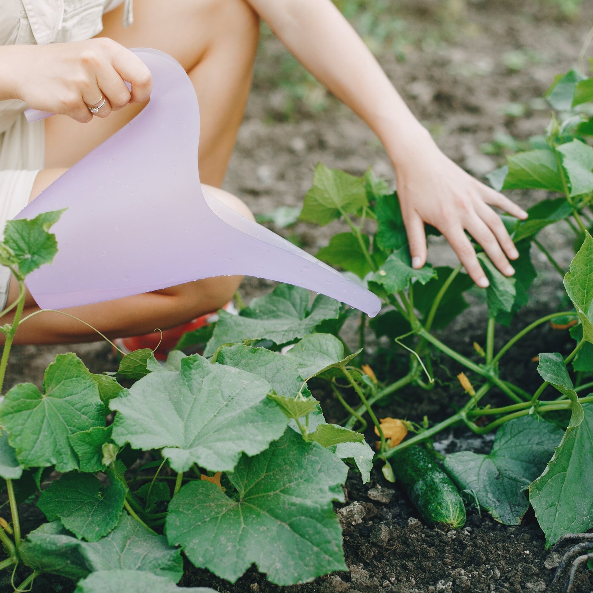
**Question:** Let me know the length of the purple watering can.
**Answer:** 357mm

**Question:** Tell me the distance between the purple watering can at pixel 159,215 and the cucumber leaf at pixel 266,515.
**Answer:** 335mm

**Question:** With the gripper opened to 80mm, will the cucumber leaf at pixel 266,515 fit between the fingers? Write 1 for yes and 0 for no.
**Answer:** 0

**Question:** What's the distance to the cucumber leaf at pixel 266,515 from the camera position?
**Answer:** 948mm

